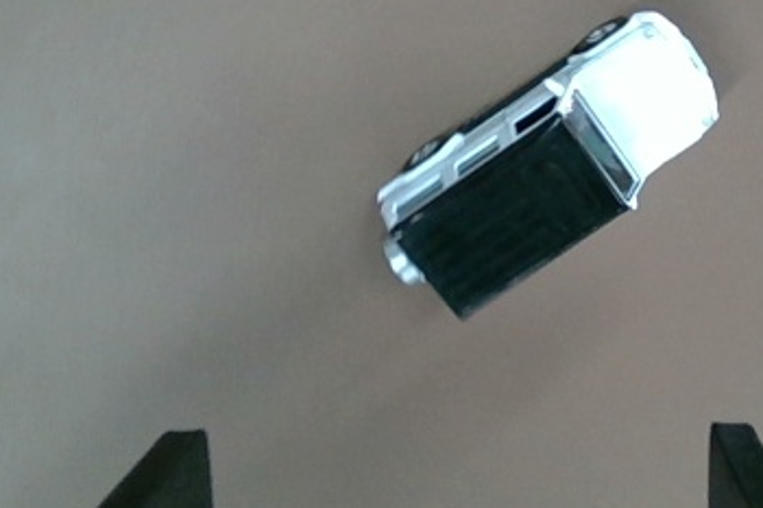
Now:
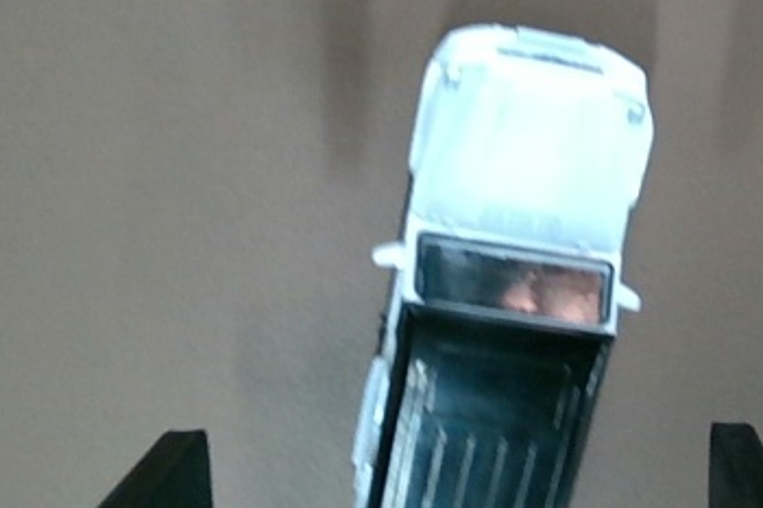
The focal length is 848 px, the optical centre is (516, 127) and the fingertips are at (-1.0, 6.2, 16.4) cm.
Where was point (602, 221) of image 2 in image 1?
[646, 160]
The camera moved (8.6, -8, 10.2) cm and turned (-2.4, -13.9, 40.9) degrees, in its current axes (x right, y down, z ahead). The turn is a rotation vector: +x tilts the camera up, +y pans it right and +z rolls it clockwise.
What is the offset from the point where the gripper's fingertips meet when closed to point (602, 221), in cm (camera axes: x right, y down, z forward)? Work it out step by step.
In image 1: (646, 160)
Lens distortion: small
Without the rotation = (646, 160) rotated by (2.4, 13.9, -40.9) degrees = (828, -45)
Shift in y = -45 − 221 = -266 px
Pixels from centre = -45 − 127 = -172 px
Depth = (focal length × move down − pixels from centre × move ahead) ÷ shift = (848 × (-8) − (-172) × 10.2) ÷ (-266) = (-6784 − (-1754.4)) ÷ (-266) = -5029.6 ÷ (-266) = 18.9 cm
Right of the camera = (x − centre x) × depth ÷ focal length = (602 − 516) × 18.9 ÷ 848 = 1.9 cm
Down from the camera = (y − centre y) × depth ÷ focal length = (221 − 127) × 18.9 ÷ 848 = 2.1 cm
From the fingertips = (right, down, depth) − fingertips = (1.9, 2.1, 18.9) − (-1.0, 6.2, 16.4) = (2.9, -4.1, 2.5) cm
Between the fingers? no
